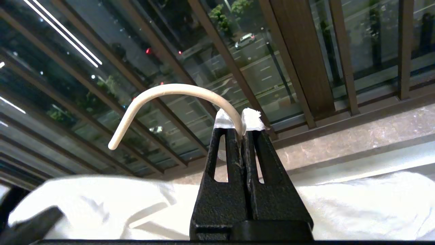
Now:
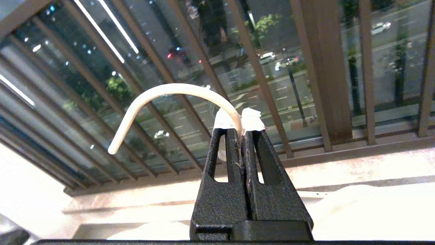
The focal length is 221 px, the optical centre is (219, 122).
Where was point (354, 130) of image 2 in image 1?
[336, 102]
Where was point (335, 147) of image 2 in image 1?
[319, 123]
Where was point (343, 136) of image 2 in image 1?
[325, 109]
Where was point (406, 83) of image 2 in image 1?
[383, 44]
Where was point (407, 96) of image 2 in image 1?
[385, 59]
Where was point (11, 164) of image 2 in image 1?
out of view
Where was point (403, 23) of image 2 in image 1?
out of view
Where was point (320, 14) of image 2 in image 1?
out of view
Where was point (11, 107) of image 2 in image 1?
out of view
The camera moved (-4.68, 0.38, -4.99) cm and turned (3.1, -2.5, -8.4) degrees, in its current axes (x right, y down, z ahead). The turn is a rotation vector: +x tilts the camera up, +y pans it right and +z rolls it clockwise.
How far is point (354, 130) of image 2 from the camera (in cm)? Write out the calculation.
Match in image 1: (336, 102)
Lens distortion: small
Corrected for the turn = (336, 102) rotated by (-3.1, 2.5, 8.4) degrees = (349, 132)
Shift in x = 349 - 354 = -5 px, too small to triangulate
Depth by eye ≈ 70.0 cm
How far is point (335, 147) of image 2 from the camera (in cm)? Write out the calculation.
Match in image 1: (319, 123)
Lens distortion: small
Corrected for the turn = (319, 123) rotated by (-3.1, 2.5, 8.4) degrees = (329, 151)
Shift in x = 329 - 335 = -6 px, too small to triangulate
Depth by eye ≈ 71.3 cm
